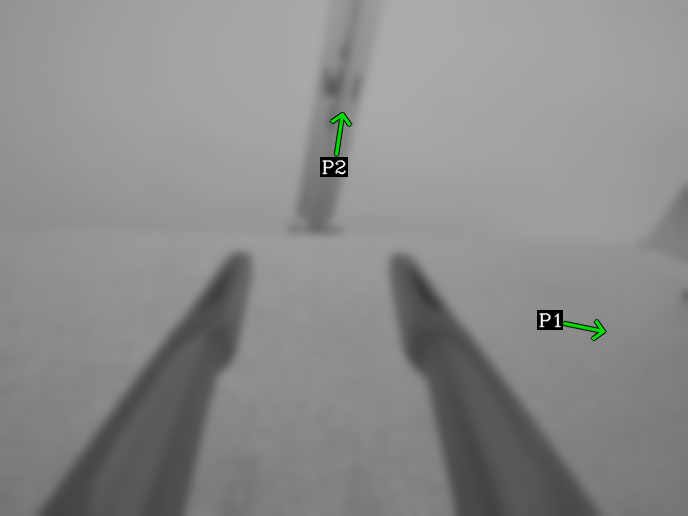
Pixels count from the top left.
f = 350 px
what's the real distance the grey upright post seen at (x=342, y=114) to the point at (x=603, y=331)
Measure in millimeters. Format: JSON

{"answer_mm": 463}

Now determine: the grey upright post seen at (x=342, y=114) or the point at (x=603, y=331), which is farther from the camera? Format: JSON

{"answer": "grey upright post seen at (x=342, y=114)"}

